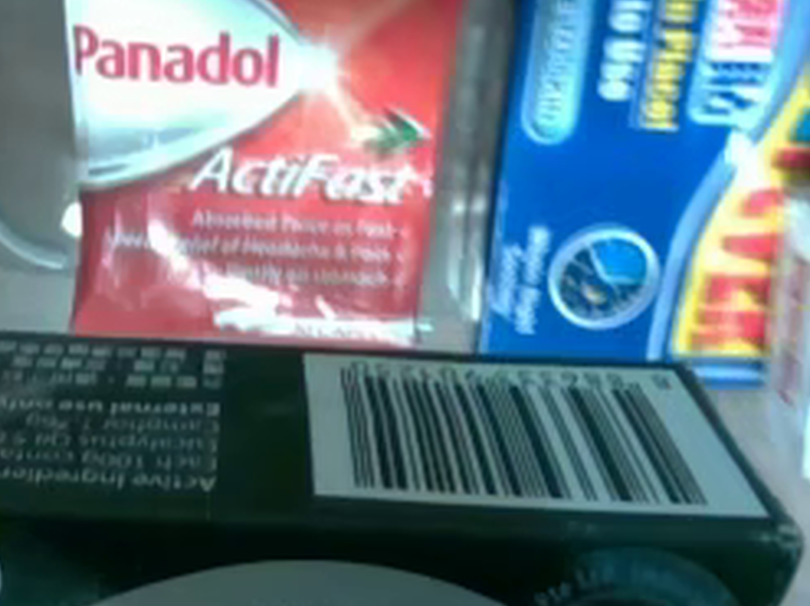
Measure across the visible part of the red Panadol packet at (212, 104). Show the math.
True size ≈ 6.6 cm
Endpoints: (72, 99), (442, 114)
Apparent size = √((442 - 72)² + (114 - 99)²) = 370 px
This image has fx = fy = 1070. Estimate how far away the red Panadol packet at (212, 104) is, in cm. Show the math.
Distance from the camera = focal length × true size / apparent size = 1070 × 6.6 / 370 = 19.1 cm
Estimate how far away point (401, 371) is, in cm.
8.3
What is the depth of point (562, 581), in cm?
6.8
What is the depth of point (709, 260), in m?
0.206
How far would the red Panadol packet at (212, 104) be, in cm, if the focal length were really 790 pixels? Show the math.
Distance from the camera = focal length × true size / apparent size = 790 × 6.6 / 370 = 14.1 cm
